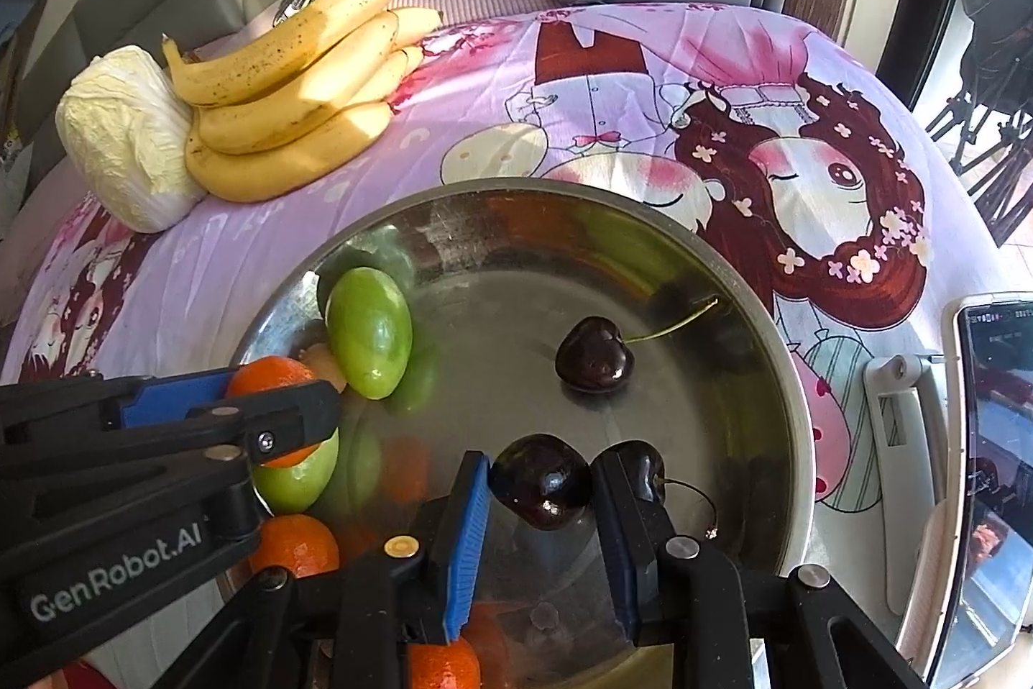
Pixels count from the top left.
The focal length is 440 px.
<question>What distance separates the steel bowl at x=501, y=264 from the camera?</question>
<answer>19.8 cm</answer>
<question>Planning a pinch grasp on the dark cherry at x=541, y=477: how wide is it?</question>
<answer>2.8 cm</answer>
